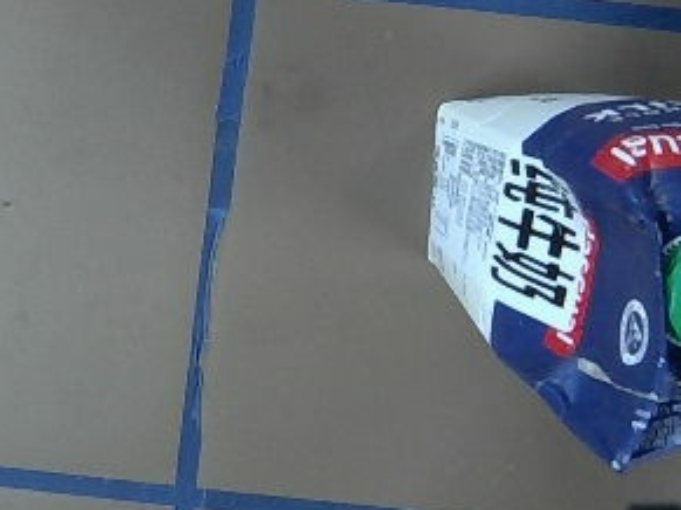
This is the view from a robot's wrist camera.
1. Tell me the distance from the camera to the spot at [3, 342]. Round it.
approx. 19in
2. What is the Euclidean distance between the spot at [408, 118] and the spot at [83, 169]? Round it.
approx. 6in
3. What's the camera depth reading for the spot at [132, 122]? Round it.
approx. 18in
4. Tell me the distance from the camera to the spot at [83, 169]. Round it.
approx. 18in
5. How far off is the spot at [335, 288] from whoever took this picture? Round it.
approx. 19in
